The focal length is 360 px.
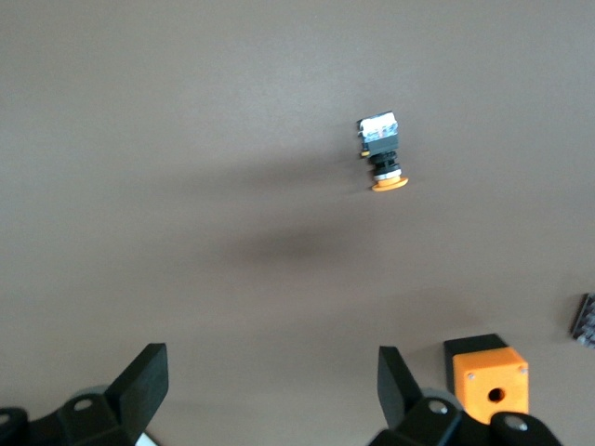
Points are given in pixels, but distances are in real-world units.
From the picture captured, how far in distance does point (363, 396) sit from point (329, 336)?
0.342 ft

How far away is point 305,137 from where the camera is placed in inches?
15.80

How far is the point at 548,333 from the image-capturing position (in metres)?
0.467

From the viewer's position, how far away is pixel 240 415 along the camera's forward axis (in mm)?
495

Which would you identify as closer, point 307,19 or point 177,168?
point 307,19

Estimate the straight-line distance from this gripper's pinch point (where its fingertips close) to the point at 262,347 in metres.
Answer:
0.323

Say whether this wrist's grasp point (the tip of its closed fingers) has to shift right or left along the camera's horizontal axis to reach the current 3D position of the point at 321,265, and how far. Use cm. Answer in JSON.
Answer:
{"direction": "right", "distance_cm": 3.7}

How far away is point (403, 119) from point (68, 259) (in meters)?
0.429

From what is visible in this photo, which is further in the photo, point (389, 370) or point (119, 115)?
point (119, 115)

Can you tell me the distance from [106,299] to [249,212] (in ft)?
0.708

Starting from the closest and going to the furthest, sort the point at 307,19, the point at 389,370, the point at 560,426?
the point at 389,370 → the point at 307,19 → the point at 560,426

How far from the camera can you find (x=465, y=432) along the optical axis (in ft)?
0.329

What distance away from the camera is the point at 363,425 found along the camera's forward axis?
1.645ft

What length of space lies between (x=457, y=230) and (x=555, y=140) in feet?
0.480

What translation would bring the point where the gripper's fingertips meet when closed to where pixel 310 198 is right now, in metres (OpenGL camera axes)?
(0.024, 0.090, -0.255)

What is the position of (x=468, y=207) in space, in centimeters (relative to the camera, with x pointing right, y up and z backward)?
(19.9, 2.0, -42.4)

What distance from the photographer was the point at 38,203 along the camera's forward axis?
0.418 metres

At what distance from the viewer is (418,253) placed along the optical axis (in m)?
0.437

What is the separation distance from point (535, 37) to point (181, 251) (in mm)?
459

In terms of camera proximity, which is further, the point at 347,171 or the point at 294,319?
the point at 294,319

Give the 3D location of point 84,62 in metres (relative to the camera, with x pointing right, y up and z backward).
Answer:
(-0.230, 0.173, -0.380)

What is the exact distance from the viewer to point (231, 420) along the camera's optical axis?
0.498 meters

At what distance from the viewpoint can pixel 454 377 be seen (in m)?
0.452

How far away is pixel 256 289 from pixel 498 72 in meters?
0.370

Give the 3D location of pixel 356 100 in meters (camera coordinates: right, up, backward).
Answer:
(0.062, 0.135, -0.392)

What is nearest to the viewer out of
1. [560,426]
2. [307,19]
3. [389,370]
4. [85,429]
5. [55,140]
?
[85,429]

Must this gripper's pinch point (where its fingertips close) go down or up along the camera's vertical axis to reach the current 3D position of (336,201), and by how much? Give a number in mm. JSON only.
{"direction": "up", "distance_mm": 87}
